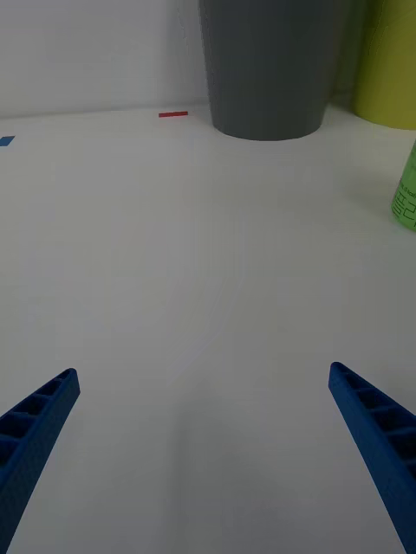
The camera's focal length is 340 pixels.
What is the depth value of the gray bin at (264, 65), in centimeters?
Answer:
Around 37.3 centimeters.
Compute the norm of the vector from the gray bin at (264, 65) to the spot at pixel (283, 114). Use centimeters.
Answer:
Roughly 6.0 centimeters.
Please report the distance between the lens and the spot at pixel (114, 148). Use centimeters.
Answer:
44.1 centimeters from the camera.
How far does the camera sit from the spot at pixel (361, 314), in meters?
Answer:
It's roughly 0.219 meters from the lens.
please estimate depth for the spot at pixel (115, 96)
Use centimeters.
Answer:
It's roughly 54.1 centimeters from the lens.
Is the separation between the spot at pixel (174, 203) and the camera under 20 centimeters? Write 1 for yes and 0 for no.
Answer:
0
